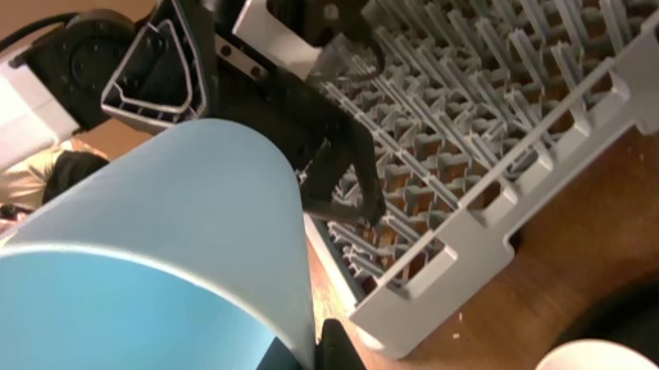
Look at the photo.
Tell me the distance from the viewpoint to pixel <126, 117>. Use cm.
18.0 centimetres
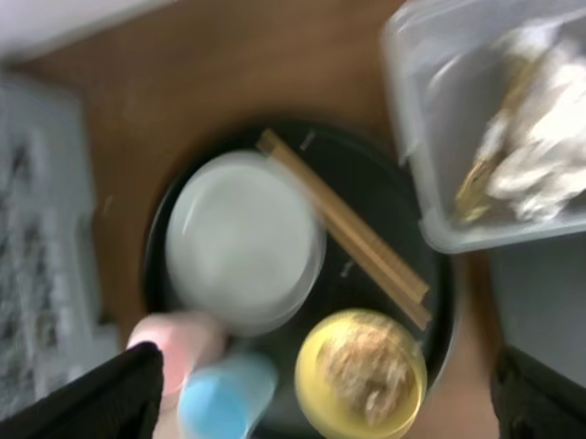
Tell me the distance from the viewpoint to pixel <115, 44>. Use cm.
52.8 centimetres
